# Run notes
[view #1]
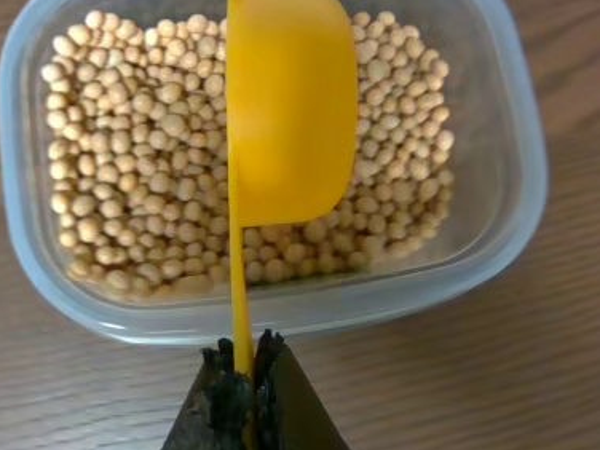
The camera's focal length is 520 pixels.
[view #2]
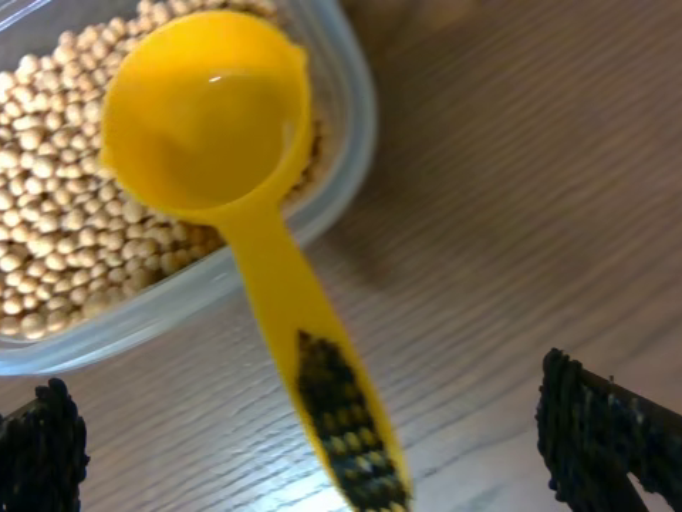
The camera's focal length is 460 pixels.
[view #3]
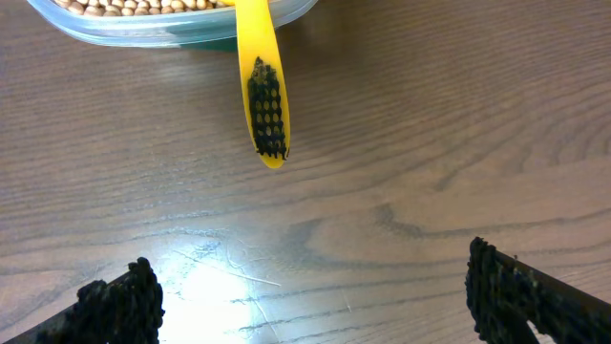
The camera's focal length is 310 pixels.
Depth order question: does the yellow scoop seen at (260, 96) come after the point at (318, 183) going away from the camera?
no
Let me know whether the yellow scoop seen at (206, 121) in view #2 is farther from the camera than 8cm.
yes
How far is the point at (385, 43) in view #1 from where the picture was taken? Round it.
Close to 19cm.
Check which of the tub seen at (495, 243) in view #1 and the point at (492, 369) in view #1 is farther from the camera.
The point at (492, 369) in view #1 is further away.
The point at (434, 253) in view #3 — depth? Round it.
I'd say 26cm.
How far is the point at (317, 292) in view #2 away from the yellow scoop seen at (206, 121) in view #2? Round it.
8cm or so.
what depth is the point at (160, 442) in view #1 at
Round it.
Close to 20cm.
